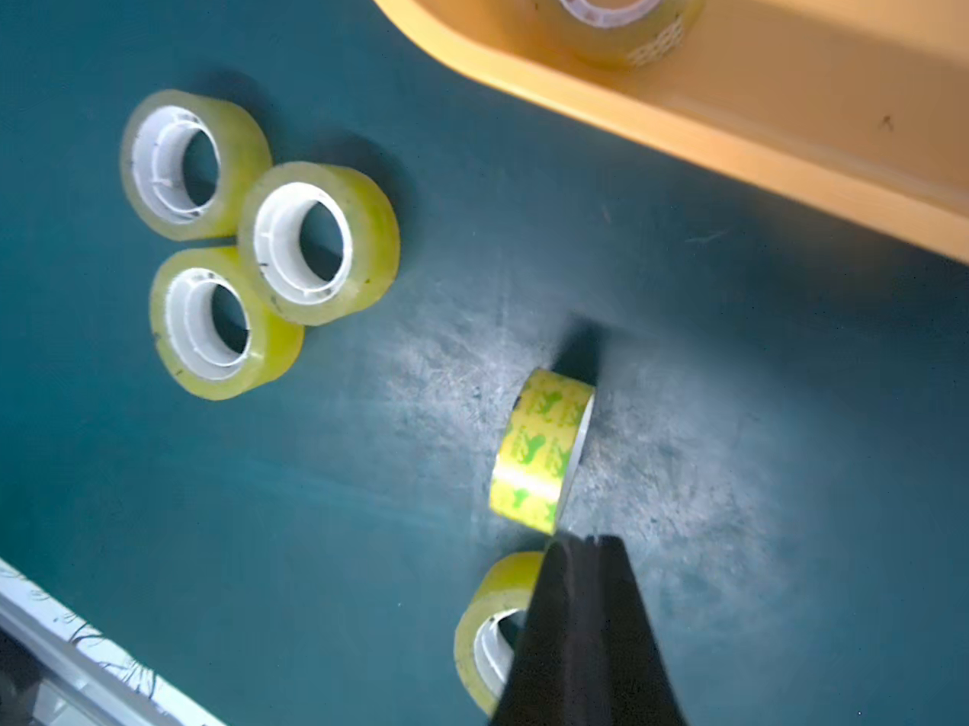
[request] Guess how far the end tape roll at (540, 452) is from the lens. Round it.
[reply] 13 cm.
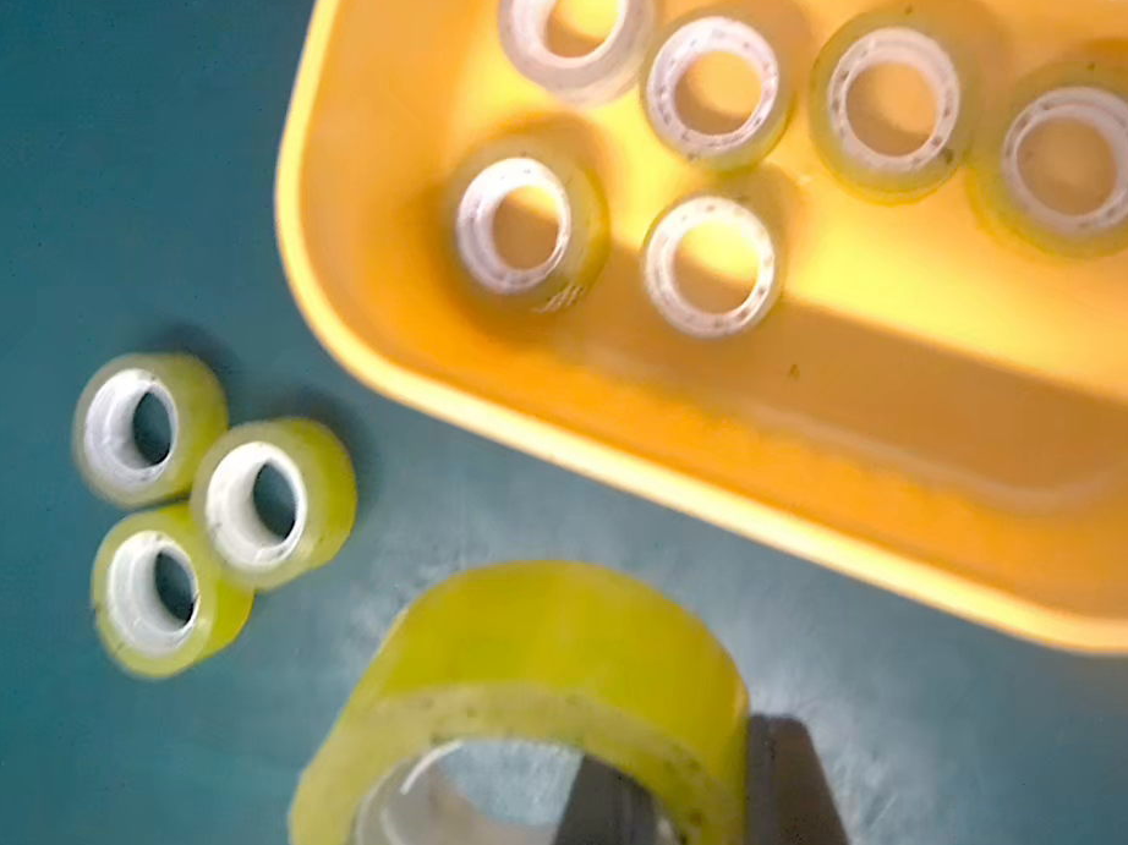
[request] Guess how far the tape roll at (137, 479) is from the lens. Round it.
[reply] 27 cm.
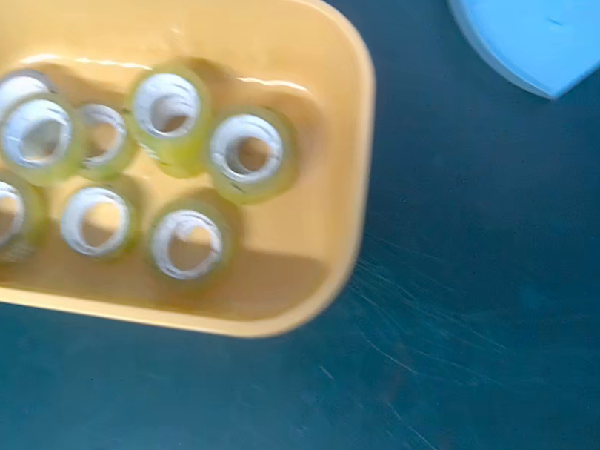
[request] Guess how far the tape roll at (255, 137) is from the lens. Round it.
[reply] 29 cm.
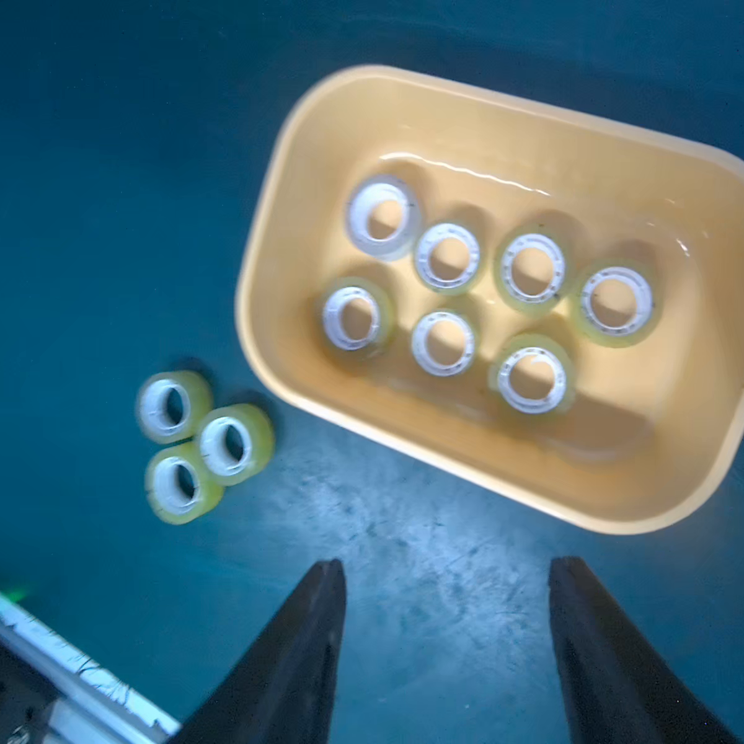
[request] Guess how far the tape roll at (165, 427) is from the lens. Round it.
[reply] 28 cm.
